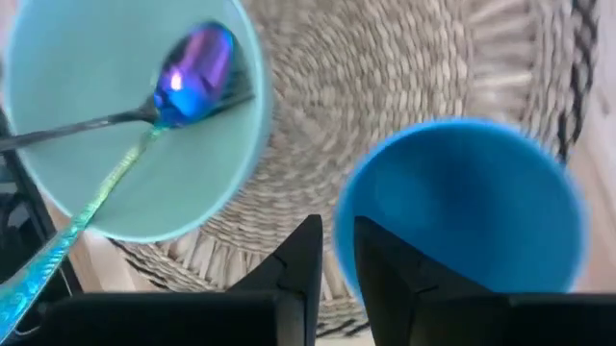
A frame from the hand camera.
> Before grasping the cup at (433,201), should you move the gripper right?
Yep.
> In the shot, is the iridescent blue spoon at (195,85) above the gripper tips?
Yep.
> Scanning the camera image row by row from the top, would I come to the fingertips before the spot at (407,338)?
Yep.
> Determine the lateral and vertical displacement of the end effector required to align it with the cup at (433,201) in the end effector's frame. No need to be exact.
Right 6 centimeters; down 2 centimeters.
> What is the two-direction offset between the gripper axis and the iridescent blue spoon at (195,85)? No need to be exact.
Left 7 centimeters; up 4 centimeters.
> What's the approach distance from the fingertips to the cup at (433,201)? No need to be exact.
7 centimeters.
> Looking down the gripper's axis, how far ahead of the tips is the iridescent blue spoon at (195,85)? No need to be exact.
9 centimeters.
